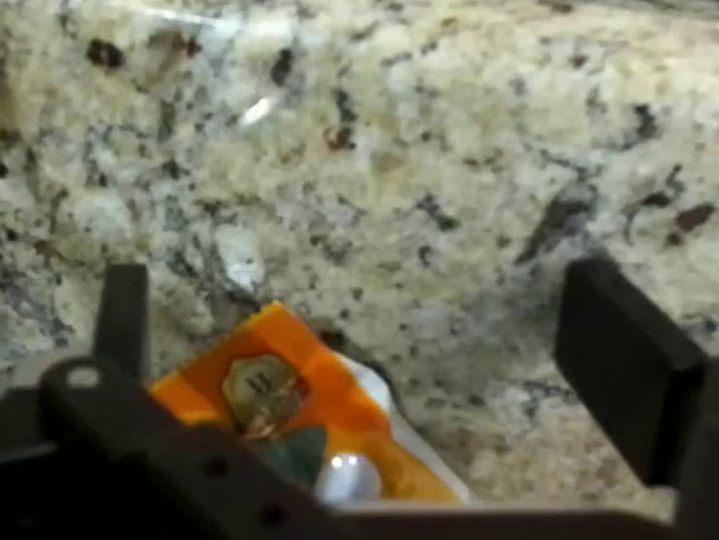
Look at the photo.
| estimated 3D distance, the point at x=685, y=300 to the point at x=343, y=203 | 6.1 centimetres. |
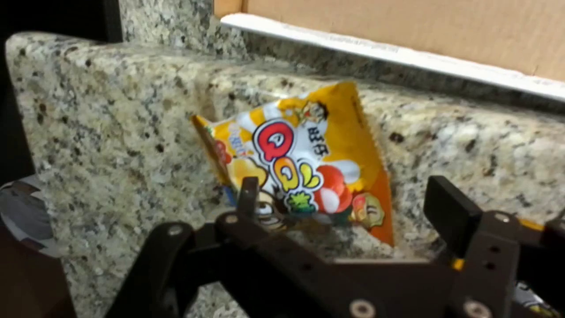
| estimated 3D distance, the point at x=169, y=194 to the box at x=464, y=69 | 22.6 centimetres. |
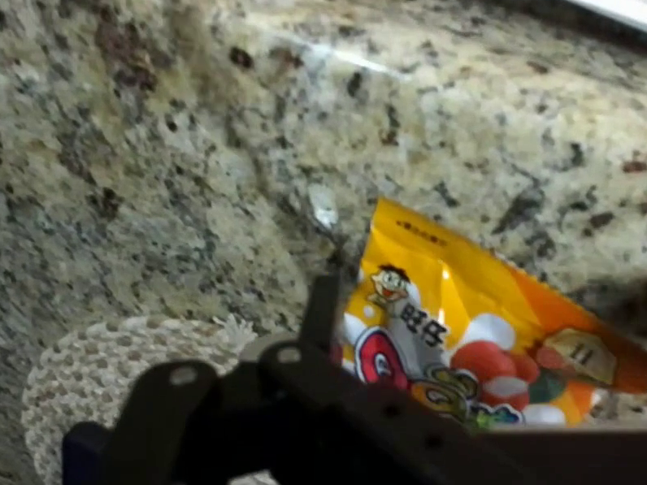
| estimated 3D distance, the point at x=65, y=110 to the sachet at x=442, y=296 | 14.2 centimetres. |
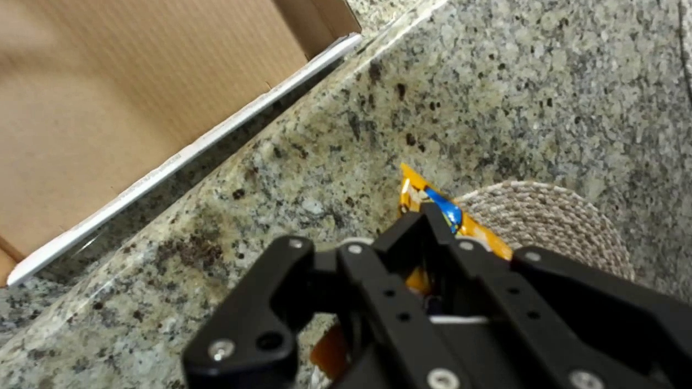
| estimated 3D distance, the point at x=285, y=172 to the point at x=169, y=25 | 17.0 centimetres. |
